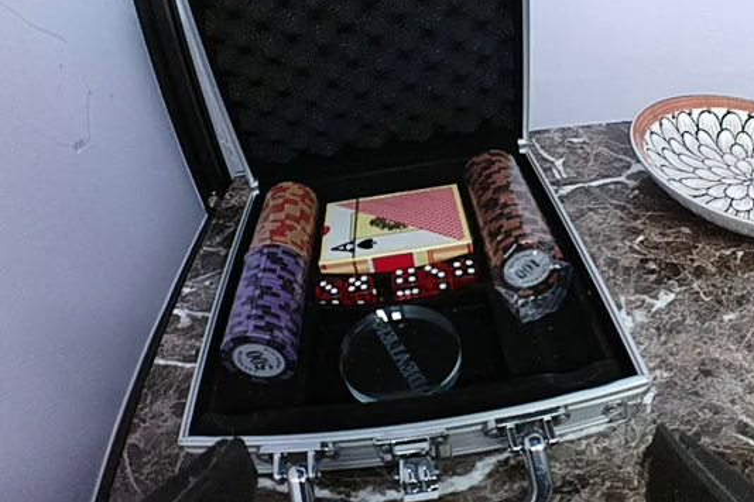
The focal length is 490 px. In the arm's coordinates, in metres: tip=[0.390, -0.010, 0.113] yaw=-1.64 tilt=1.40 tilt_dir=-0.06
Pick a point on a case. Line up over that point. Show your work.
Case: pixel (349, 4)
Going straight down, the gripper lands: below the picture
Error right in the picture ≈ -0.051 m
Error up in the picture ≈ 0.248 m
Picture right, in the arm's axes = (cos(yaw), sin(yaw)) = (cos(-1.64), sin(-1.64)) = (-0.069, -0.998)
Picture up, in the arm's axes = (-sin(yaw), cos(yaw)) = (0.998, -0.069)
Move = error right × picture right + error up × picture up = -0.051 × (-0.069, -0.998) + 0.248 × (0.998, -0.069) = (0.251, 0.034) m
Target = tip + move = (0.390, -0.010) + (0.251, 0.034) = (0.641, 0.024) m
Distance to move = √(0.251² + 0.034²) = 0.253 m
Lined up already (within 0.02 m)? 0.253 ≥ 0.02, so no
